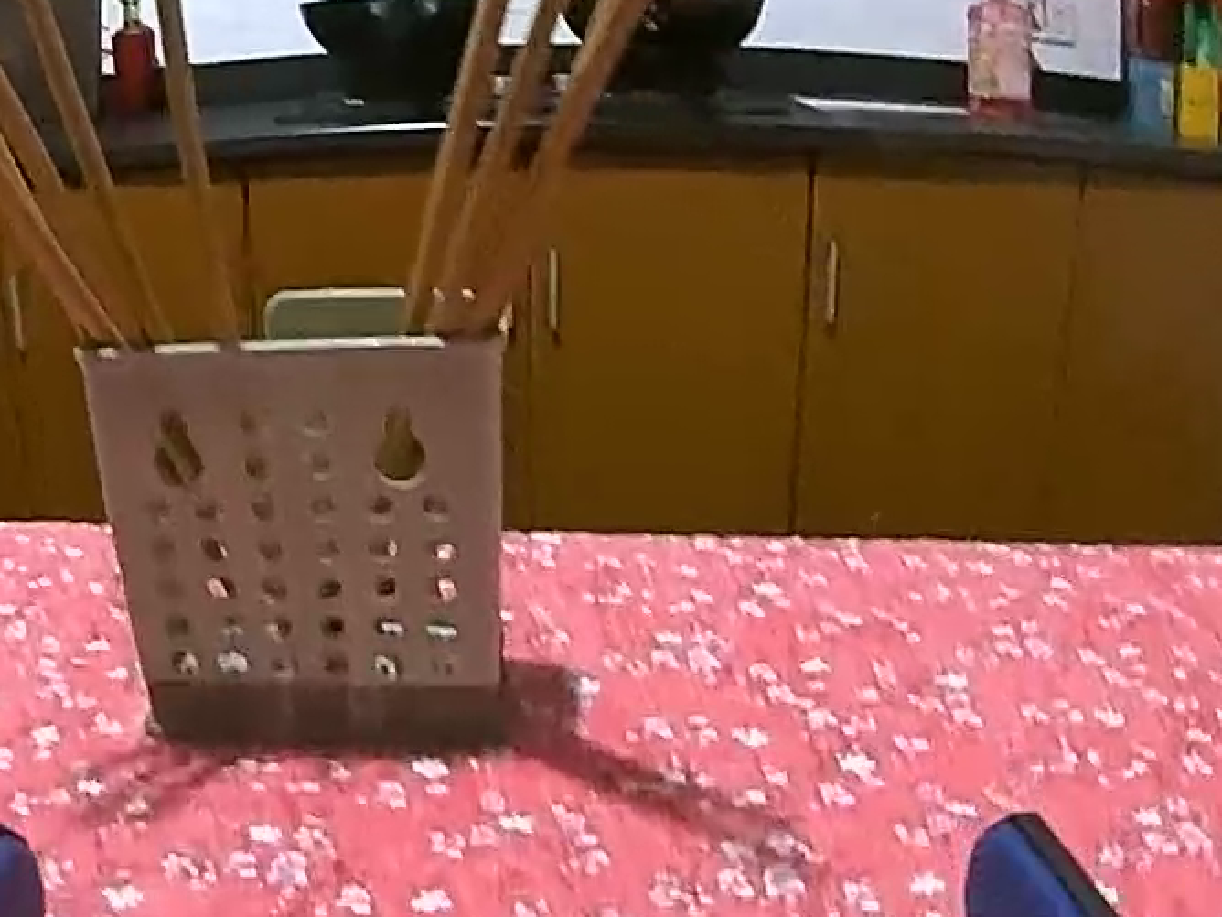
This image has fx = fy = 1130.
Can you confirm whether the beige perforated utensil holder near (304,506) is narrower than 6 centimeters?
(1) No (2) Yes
(1) No
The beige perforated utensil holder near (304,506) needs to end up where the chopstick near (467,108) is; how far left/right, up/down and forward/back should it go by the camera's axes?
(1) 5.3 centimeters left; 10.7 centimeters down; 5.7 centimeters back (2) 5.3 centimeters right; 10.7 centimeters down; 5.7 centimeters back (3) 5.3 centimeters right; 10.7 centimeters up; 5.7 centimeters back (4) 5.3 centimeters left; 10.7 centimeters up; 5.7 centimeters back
(3) 5.3 centimeters right; 10.7 centimeters up; 5.7 centimeters back
